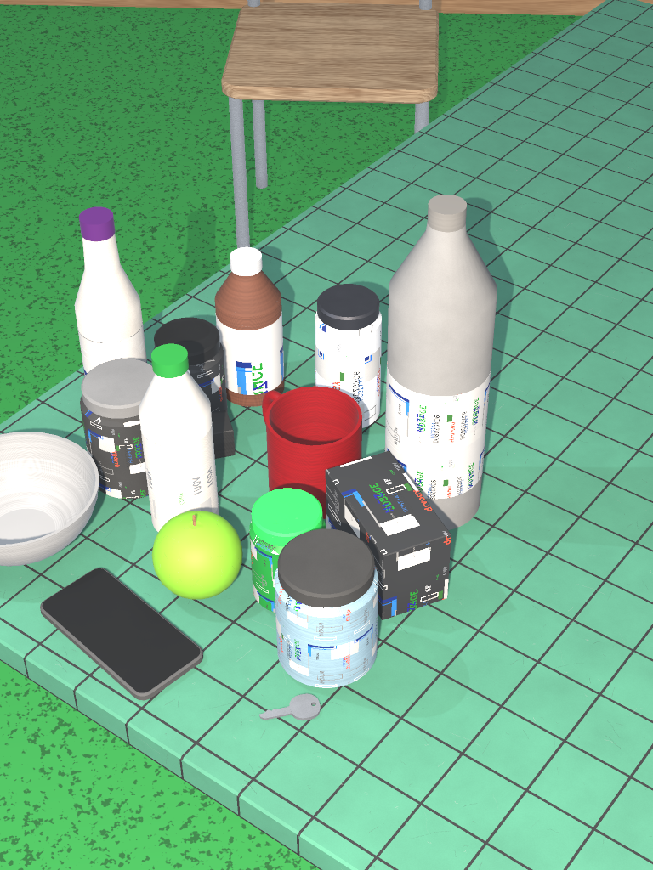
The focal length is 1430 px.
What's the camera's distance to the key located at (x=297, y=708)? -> It's about 1.13 m away.
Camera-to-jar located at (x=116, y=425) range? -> 1.25 m.
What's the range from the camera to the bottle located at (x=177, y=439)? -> About 1.20 m.
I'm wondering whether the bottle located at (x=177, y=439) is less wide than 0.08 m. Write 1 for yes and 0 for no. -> 1
